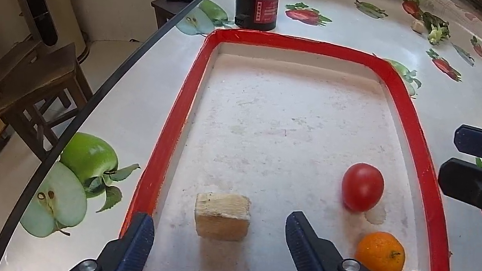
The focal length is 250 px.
Q1. Sweeping the red tomato @ [361, 188] away from the beige chunk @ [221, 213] means moving it which way in the image, right or left?
A1. Right

Q2. In this frame rotated by 180 degrees, is the beige chunk to the left or right of the red tomato @ [361, 188]?
A2. Right

